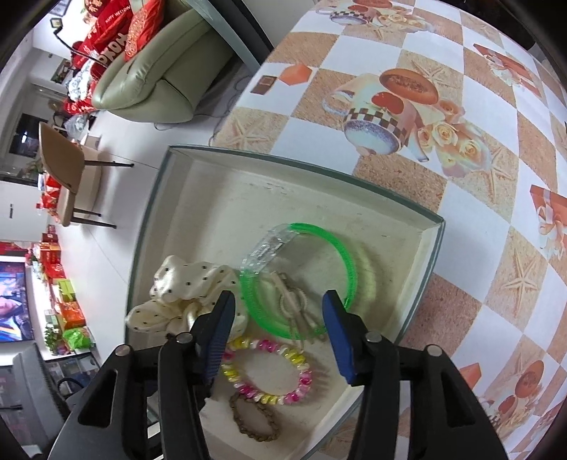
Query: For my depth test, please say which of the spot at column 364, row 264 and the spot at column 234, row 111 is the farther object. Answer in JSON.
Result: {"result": "spot at column 234, row 111"}
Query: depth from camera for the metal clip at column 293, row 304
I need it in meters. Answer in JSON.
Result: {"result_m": 0.141}
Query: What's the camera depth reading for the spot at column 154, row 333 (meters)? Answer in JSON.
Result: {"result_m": 0.148}
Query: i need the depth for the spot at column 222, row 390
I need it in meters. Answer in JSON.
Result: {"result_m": 0.165}
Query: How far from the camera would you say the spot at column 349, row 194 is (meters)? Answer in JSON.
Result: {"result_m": 0.128}
